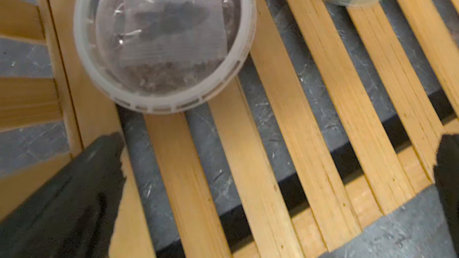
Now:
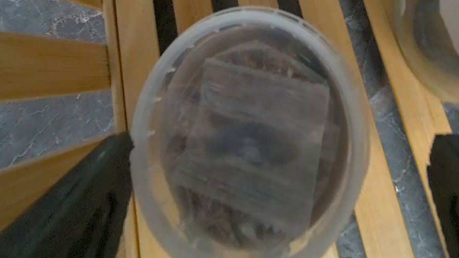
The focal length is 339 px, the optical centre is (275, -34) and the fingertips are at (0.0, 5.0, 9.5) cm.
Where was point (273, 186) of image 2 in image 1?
[197, 37]
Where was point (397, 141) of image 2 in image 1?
[296, 42]
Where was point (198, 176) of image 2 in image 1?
[139, 53]
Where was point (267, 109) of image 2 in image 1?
out of view
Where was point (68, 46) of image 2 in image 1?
out of view
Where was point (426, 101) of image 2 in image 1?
[312, 1]
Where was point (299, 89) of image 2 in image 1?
out of view
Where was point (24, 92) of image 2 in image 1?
out of view
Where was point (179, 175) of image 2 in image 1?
[124, 59]
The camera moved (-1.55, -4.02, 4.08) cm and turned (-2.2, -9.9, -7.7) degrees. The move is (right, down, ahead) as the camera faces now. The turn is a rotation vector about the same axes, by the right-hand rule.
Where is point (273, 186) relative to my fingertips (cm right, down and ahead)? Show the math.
Same point in image 1: (197, 37)
Lens distortion: small
Corrected for the turn = (197, 37) rotated by (2.2, 9.9, 7.7) degrees = (249, 15)
Shift in y = 15 - 186 = -171 px
Pixels from centre = 15 - (-34) = 49 px
Depth = (focal length * move down - pixels from centre * move ahead) / shift = (339 * (-4.02) - 49 * 4.08) / (-171) = (-1362.78 - 199.92) / (-171) = -1562.7 / (-171) = 9.1 cm
Right of the camera: about -0.1 cm
Down from the camera: about 5.6 cm
Offset = (right, down, depth) - fingertips = (-0.1, 5.6, 9.1) - (0.0, 5.0, 9.5) = (-0.1, 0.6, -0.4) cm
Between the fingers? yes
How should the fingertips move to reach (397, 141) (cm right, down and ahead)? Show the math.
Same point in image 1: (296, 42)
Lens distortion: small
Corrected for the turn = (296, 42) rotated by (2.2, 9.9, 7.7) degrees = (346, 36)
Shift in y = 36 - 141 = -105 px
Pixels from centre = 36 - (-34) = 70 px
Depth = (focal length * move down - pixels from centre * move ahead) / shift = (339 * (-4.02) - 70 * 4.08) / (-105) = (-1362.78 - 285.6) / (-105) = -1648.38 / (-105) = 15.7 cm
Right of the camera: about 5.6 cm
Down from the camera: about 7.6 cm
Offset = (right, down, depth) - fingertips = (5.6, 7.6, 15.7) - (0.0, 5.0, 9.5) = (5.6, 2.6, 6.2) cm
Between the fingers? no
